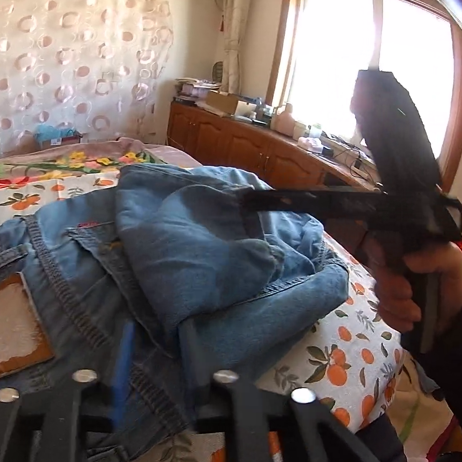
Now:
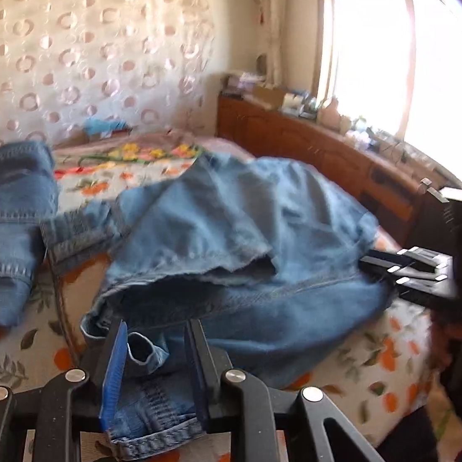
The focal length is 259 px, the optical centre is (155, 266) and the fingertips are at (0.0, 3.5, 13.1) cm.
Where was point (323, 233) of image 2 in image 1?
[262, 241]
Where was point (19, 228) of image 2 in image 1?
out of view
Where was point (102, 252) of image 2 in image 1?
[16, 272]
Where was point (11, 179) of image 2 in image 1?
out of view
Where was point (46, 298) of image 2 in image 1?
out of view
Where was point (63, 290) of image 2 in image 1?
out of view
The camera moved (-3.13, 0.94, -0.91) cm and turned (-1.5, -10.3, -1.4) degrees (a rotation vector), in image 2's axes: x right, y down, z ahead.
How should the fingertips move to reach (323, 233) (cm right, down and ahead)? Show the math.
Same point in image 1: (262, 241)
Lens distortion: too large to triangulate
Depth by eye ≈ 25.2 cm
Right of the camera ≈ 19.4 cm
Down from the camera ≈ -3.8 cm
From the fingertips = (right, down, depth) − fingertips = (19.4, -3.8, 25.2) − (0.0, 3.5, 13.1) = (19.4, -7.3, 12.1) cm
Between the fingers? no
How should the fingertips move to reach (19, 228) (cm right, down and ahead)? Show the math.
Same point in image 1: out of view, so can't triangulate
Depth by eye ≈ 20.5 cm
Right of the camera ≈ -12.1 cm
Down from the camera ≈ -3.3 cm
From the fingertips = (right, down, depth) − fingertips = (-12.1, -3.3, 20.5) − (0.0, 3.5, 13.1) = (-12.1, -6.8, 7.4) cm
Between the fingers? no
